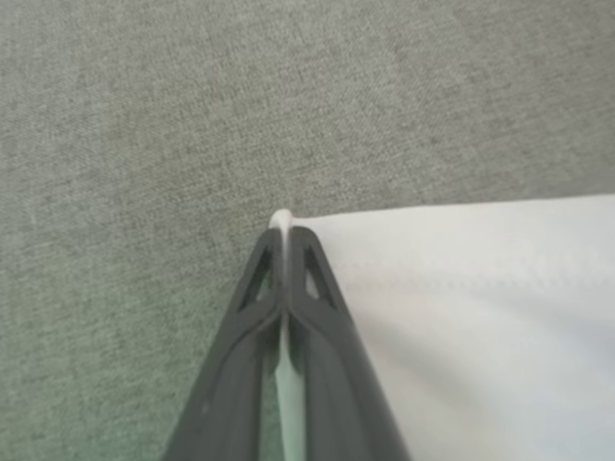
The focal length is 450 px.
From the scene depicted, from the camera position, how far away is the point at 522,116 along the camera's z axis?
4.23 inches

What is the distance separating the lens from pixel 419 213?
0.337ft

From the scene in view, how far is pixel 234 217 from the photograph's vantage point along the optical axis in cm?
9.9

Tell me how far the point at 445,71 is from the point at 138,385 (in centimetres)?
10.0

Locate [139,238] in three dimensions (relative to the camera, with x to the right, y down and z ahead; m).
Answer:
(-0.037, 0.002, 0.097)

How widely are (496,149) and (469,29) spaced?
0.03 metres

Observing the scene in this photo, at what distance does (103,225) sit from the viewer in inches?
3.86

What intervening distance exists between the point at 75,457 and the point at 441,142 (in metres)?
0.10

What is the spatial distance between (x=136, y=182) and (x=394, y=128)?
6.1cm

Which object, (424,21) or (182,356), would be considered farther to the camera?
(424,21)

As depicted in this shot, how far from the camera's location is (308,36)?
11.3cm

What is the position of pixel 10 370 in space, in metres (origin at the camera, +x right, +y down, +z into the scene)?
(-0.063, 0.030, 0.090)

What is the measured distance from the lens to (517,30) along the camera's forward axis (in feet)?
0.38

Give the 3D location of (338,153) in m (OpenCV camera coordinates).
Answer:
(0.007, -0.018, 0.104)

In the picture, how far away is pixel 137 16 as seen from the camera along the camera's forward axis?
11.7 centimetres

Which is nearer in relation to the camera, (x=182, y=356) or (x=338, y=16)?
(x=182, y=356)

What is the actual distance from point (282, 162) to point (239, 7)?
0.05m

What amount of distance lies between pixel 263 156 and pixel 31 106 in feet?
0.20

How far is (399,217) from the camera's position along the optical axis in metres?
0.10

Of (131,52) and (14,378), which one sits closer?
(14,378)

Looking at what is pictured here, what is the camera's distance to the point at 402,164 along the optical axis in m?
0.10
